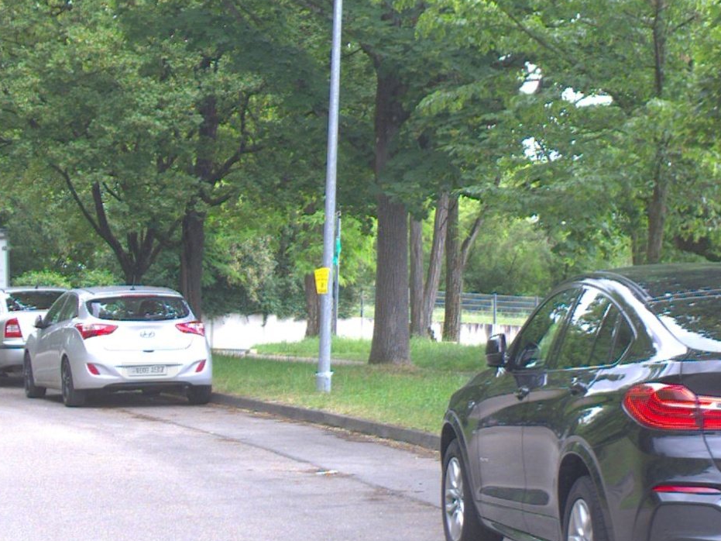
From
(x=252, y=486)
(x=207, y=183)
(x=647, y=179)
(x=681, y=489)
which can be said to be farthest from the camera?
(x=207, y=183)

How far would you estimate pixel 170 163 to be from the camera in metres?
41.9

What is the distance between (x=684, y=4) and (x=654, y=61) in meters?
2.53

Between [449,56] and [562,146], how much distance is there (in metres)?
5.59

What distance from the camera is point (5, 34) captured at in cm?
4247

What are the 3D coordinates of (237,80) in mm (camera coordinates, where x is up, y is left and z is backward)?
(3035, 1990, -42801)

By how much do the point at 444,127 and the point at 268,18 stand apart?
767 cm

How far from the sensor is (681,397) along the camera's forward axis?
11.4 m

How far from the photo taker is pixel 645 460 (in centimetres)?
1129

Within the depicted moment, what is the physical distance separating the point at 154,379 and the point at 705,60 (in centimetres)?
896

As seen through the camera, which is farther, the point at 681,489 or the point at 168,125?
the point at 168,125

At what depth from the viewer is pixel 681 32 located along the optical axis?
80.3ft

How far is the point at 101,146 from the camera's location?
138ft

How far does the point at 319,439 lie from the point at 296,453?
7.50ft

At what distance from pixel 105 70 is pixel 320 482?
21.7 m

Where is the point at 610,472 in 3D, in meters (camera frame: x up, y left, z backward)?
(-0.91, -1.14, -12.17)

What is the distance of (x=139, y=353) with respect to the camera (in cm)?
3194

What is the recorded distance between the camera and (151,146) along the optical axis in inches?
1631

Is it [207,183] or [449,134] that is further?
[207,183]

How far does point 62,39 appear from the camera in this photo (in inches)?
2023

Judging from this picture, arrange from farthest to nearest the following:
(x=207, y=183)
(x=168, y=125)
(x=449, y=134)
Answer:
(x=207, y=183), (x=168, y=125), (x=449, y=134)

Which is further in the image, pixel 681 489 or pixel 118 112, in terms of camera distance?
pixel 118 112

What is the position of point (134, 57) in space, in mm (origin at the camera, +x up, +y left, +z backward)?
(3317, 3551, -41684)
